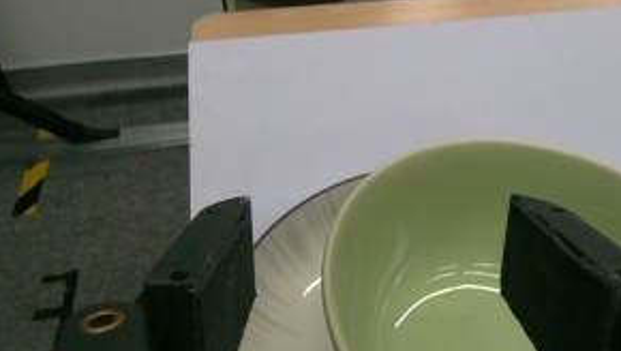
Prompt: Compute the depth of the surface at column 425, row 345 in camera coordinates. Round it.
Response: 18 centimeters

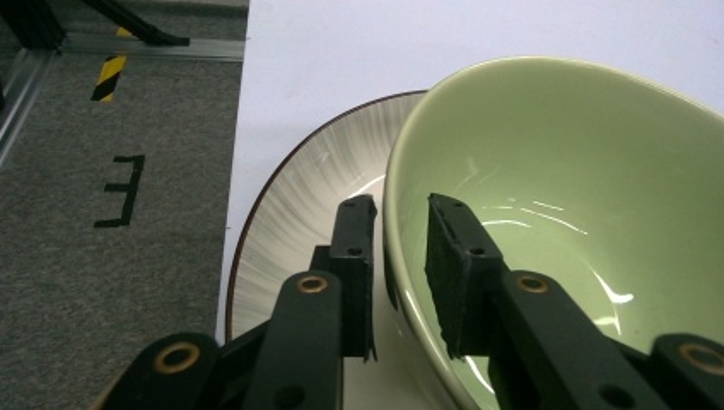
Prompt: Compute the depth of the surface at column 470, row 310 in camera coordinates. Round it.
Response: 7 centimeters

